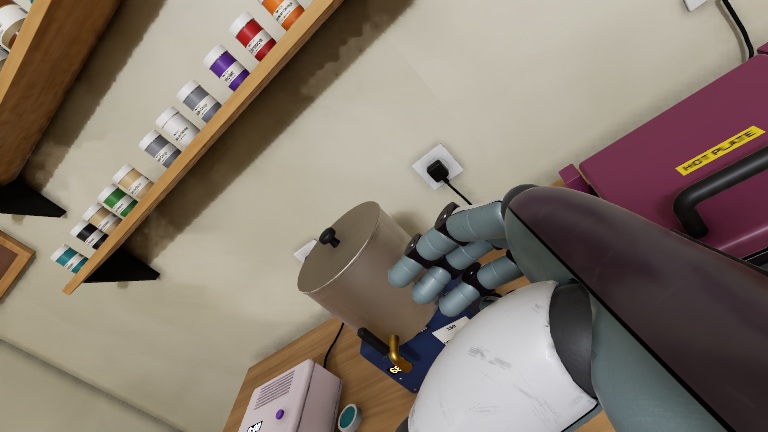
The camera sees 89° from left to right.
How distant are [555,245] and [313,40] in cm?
75.6

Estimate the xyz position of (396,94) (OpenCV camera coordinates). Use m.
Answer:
(0.025, -0.246, 0.787)

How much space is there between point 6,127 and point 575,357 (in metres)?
1.034

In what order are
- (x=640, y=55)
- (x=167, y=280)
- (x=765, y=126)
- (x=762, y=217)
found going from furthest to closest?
1. (x=167, y=280)
2. (x=640, y=55)
3. (x=765, y=126)
4. (x=762, y=217)

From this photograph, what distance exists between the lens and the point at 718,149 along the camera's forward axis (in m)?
0.431

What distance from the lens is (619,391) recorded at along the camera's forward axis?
2.43 inches

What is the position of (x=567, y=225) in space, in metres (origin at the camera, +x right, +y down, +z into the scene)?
(0.043, 0.002, 0.092)

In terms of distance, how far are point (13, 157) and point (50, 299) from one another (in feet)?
1.912

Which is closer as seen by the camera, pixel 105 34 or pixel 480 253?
pixel 480 253

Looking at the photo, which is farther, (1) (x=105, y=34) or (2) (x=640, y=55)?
(1) (x=105, y=34)

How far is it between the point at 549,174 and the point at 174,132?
2.487 feet

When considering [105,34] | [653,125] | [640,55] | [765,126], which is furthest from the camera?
[105,34]

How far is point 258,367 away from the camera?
1.241m

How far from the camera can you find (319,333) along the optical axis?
3.630 feet

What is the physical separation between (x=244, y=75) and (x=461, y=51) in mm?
394

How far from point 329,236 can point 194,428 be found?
154.6 cm

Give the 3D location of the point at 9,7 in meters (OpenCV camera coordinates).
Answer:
(-0.598, -0.333, 0.621)

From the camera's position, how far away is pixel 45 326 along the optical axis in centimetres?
131.5

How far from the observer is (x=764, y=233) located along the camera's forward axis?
1.139ft

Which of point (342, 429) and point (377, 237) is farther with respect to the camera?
point (342, 429)

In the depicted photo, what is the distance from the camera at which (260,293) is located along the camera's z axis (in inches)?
44.98

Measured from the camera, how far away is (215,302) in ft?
3.871

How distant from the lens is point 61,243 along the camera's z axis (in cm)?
109.2
